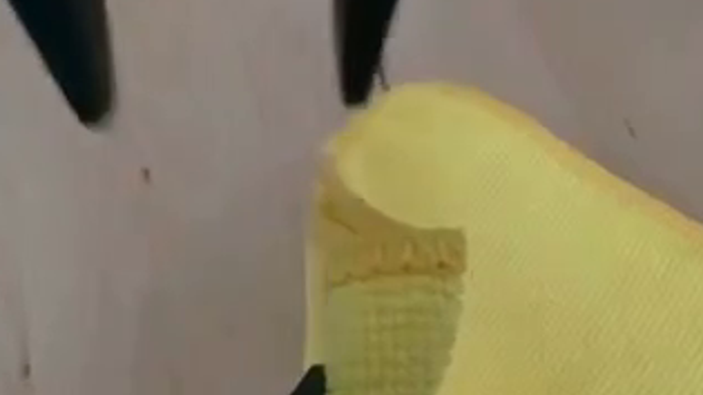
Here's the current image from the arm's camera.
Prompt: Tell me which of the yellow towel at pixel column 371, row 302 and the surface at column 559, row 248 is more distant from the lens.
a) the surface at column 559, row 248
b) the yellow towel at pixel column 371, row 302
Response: a

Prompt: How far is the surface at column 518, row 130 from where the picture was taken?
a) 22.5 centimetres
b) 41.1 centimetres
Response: a

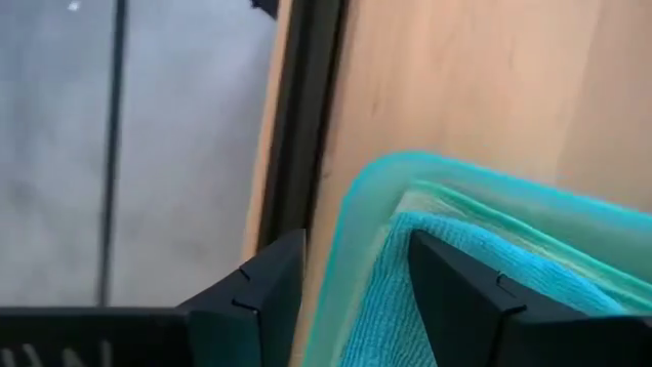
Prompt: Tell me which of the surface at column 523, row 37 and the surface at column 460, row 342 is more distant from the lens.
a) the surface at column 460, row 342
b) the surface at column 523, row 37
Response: b

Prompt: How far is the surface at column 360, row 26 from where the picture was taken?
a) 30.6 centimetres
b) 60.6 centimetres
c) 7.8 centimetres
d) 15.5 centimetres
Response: d

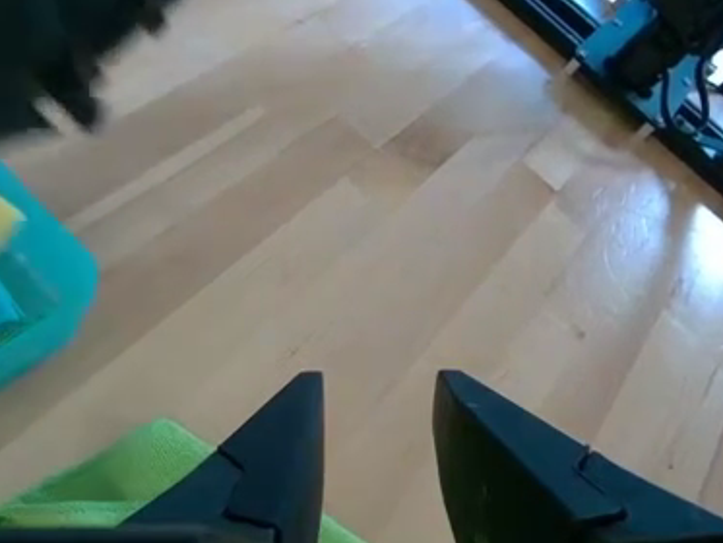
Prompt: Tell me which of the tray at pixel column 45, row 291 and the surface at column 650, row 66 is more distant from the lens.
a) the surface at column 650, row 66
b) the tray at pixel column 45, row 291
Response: a

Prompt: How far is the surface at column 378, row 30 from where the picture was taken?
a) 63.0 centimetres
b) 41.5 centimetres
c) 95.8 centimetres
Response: a

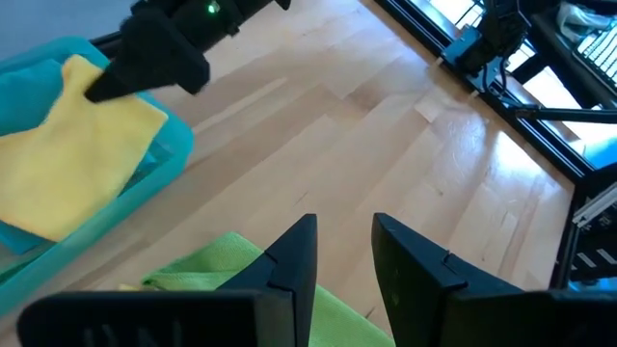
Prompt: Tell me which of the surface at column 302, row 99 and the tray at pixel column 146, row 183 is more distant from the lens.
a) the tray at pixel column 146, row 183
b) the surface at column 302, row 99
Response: b

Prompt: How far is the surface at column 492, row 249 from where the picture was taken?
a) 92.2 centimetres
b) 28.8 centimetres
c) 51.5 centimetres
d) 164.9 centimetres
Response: c

